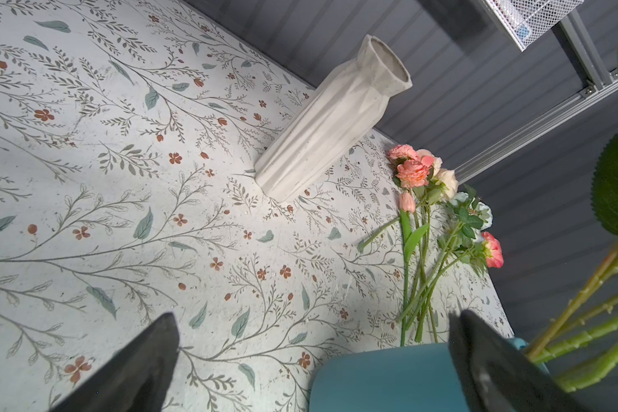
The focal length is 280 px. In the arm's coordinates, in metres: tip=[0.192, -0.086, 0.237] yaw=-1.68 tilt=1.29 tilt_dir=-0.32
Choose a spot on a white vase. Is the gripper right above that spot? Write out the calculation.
White vase: at (347, 107)
Where the gripper would land: (145, 401)
Error right in the picture ≈ 0.077 m
Error up in the picture ≈ 0.229 m
Picture right, in the arm's axes = (cos(yaw), sin(yaw)) = (cos(-1.68), sin(-1.68)) = (-0.109, -0.994)
Picture up, in the arm's axes = (-sin(yaw), cos(yaw)) = (0.994, -0.109)
Move = error right · picture right + error up · picture up = 0.077 · (-0.109, -0.994) + 0.229 · (0.994, -0.109) = (0.219, -0.101) m
New position = tip + move = (0.192, -0.086) + (0.219, -0.101) = (0.411, -0.187) m
Distance to move = √(0.219² + (-0.101)²) = 0.241 m
Lined up (within 0.02 m)? 0.241 ≥ 0.02, so no
